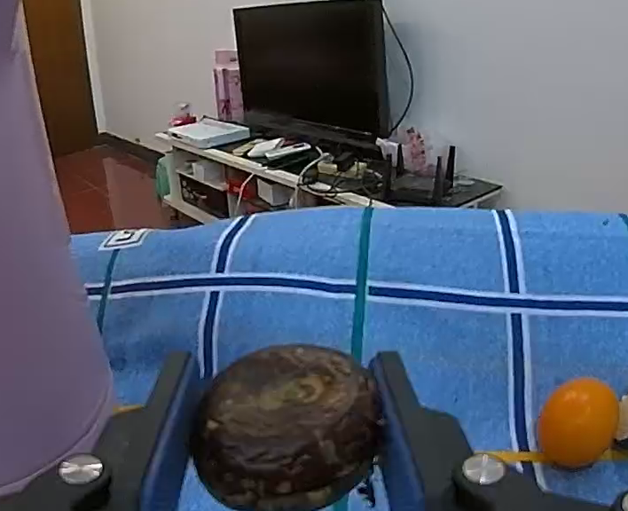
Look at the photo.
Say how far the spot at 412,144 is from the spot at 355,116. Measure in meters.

~0.25 m

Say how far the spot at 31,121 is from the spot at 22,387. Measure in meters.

~0.11 m

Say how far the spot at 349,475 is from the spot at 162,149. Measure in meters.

~3.36 m

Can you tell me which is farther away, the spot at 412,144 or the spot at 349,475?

The spot at 412,144

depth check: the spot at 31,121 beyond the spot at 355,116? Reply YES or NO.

NO

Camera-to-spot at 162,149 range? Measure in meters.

~3.24 m

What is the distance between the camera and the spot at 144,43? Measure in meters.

~3.08 m

